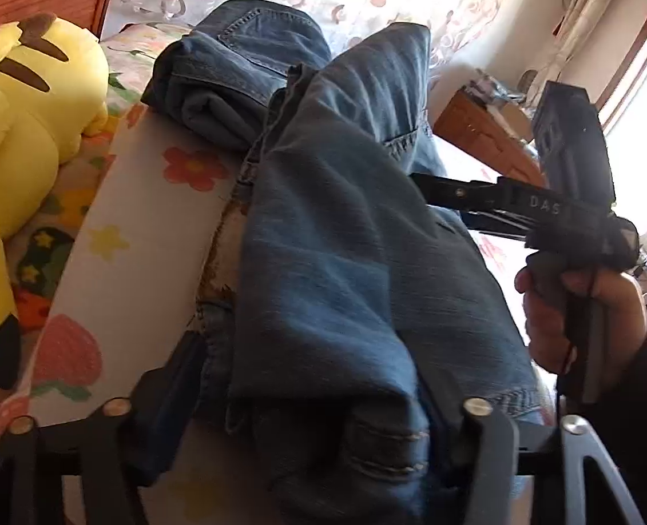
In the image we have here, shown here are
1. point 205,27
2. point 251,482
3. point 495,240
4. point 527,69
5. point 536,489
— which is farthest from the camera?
point 527,69

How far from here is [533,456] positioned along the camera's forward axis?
0.064 meters

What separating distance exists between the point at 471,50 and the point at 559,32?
66.0 cm

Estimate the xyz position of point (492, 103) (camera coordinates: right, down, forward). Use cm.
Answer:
(102.9, -93.9, 179.4)

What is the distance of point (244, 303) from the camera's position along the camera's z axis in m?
0.095

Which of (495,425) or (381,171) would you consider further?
(381,171)

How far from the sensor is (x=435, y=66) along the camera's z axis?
187.6cm

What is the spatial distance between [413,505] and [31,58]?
0.537 metres

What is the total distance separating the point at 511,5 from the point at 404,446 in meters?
2.537

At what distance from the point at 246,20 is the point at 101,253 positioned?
0.294 m

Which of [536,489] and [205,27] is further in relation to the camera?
[205,27]

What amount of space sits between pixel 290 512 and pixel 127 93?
28.57 inches

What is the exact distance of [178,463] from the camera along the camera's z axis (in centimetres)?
9.6

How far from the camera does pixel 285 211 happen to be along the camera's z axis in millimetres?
109

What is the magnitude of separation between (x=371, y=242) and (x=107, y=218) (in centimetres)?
12.2

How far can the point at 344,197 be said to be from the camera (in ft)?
0.368

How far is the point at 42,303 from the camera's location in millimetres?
294

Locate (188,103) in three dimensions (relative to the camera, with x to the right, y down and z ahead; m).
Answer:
(-0.075, -0.089, 0.174)

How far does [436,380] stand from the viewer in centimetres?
8.6

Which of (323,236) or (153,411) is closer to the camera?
(153,411)

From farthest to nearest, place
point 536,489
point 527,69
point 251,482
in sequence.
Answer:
point 527,69, point 251,482, point 536,489

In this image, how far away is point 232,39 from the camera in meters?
0.269

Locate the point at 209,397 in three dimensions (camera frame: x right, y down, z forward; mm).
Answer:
(-37, 45, 107)
